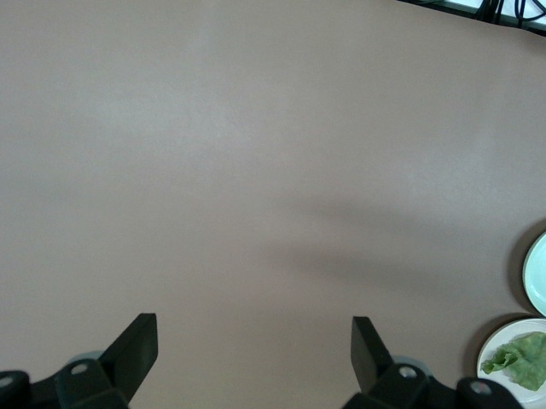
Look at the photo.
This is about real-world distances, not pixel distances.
Q1. Based on this photo, what's the distance between point (210, 325) and point (89, 306)? Tell me briefly.
A1. ~231 mm

Q2. Say whether the lettuce located at (515, 358) is located less than 940 mm from the camera that shot this. Return a boolean.
A2. True

Q3. Distance of the lettuce located at (515, 358) relative to point (438, 313)? Answer in a sentence.
A3. It's about 163 mm.

